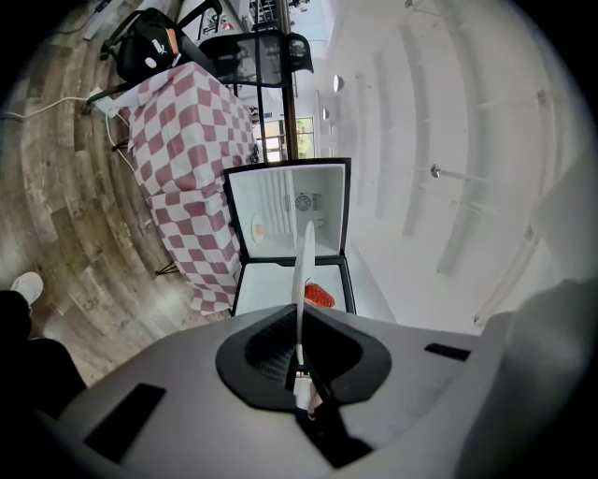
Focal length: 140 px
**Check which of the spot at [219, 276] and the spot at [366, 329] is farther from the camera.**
The spot at [219, 276] is the more distant one.

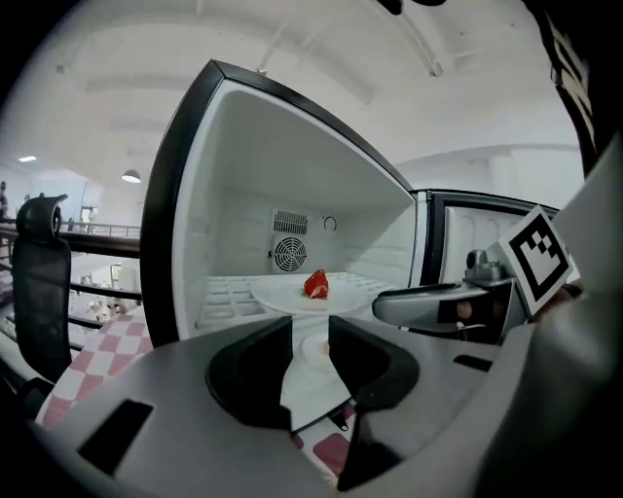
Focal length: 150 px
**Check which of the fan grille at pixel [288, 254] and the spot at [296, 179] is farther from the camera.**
The fan grille at pixel [288, 254] is the more distant one.

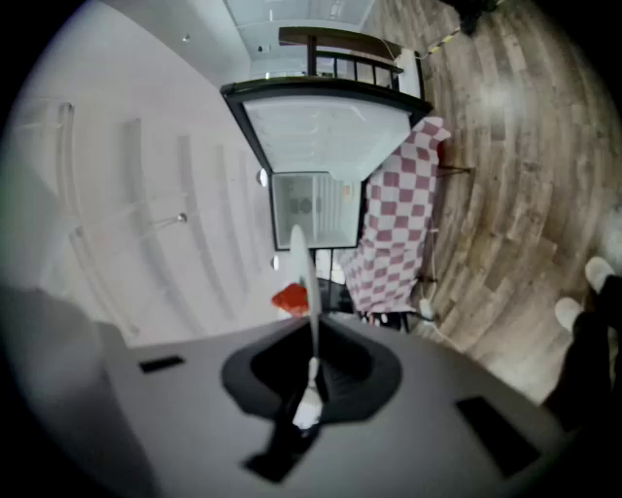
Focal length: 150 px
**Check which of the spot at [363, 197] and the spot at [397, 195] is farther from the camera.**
The spot at [363, 197] is the more distant one.

